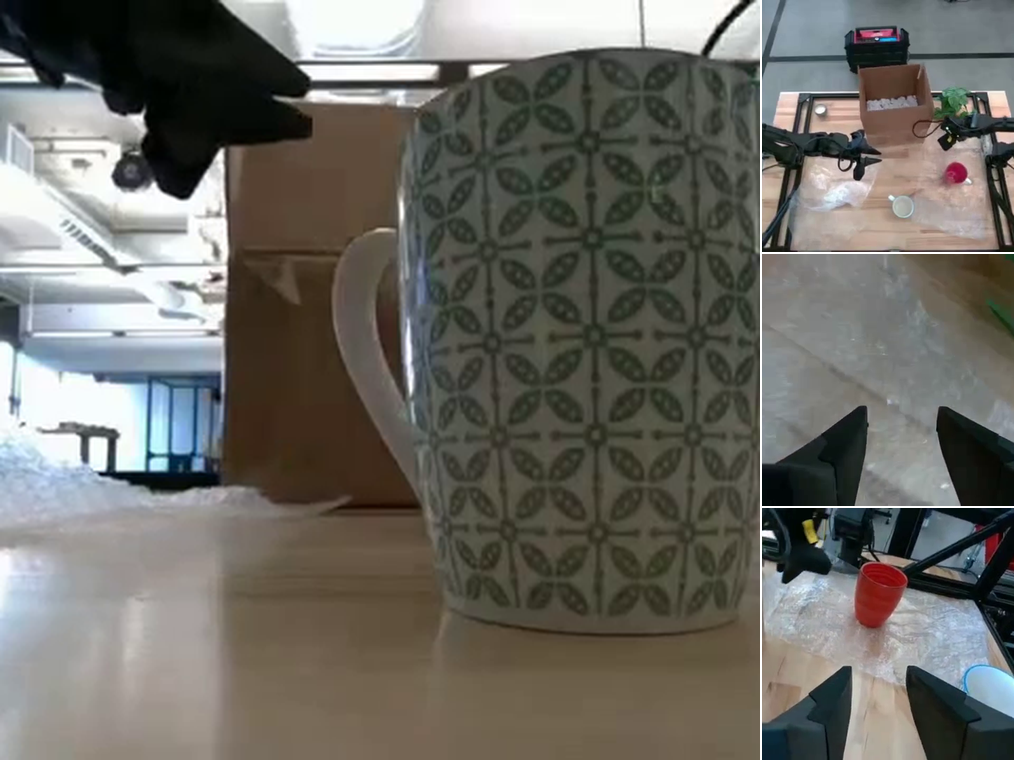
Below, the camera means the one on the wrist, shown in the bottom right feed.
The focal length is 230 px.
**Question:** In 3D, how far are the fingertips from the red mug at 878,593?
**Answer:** 0.301 metres.

